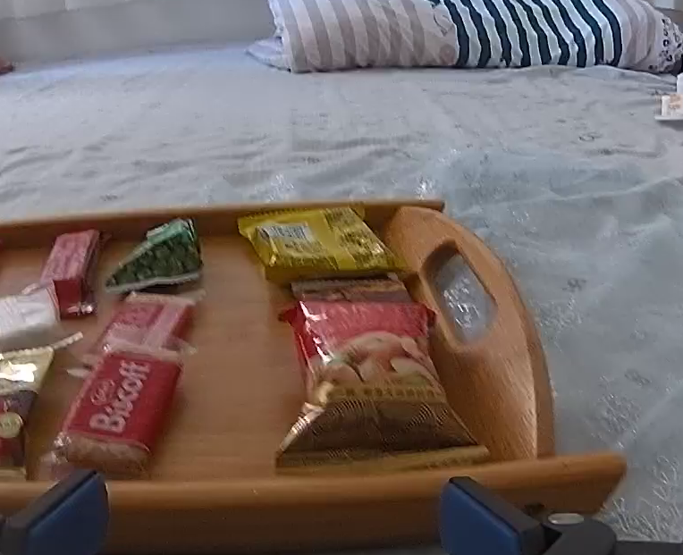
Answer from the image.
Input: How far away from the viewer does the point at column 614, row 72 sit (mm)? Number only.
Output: 1210
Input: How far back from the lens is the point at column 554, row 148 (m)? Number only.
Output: 0.670
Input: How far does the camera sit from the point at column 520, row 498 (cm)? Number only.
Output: 18.9
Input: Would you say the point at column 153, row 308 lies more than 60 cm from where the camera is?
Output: no
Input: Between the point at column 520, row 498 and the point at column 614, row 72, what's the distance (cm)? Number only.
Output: 122.9
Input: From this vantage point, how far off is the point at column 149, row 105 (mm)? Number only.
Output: 892
